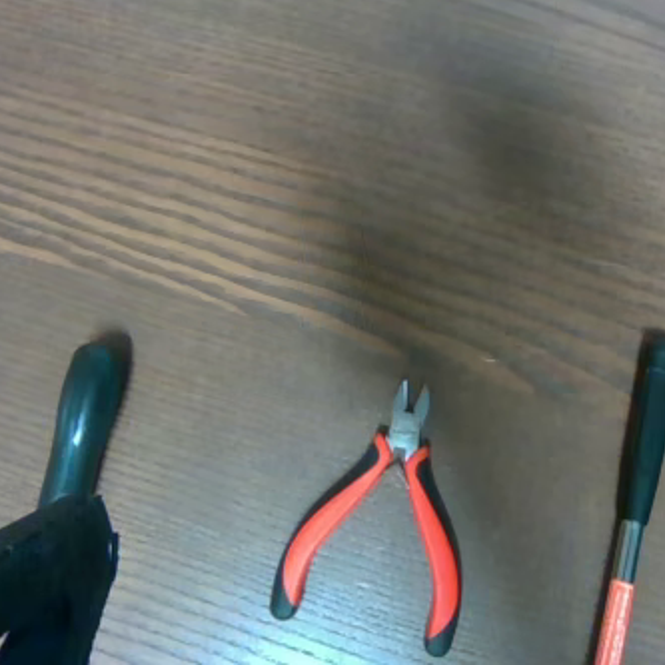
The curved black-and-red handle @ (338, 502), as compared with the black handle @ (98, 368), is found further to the right in the image.
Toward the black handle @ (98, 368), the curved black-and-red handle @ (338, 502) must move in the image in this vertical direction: up.
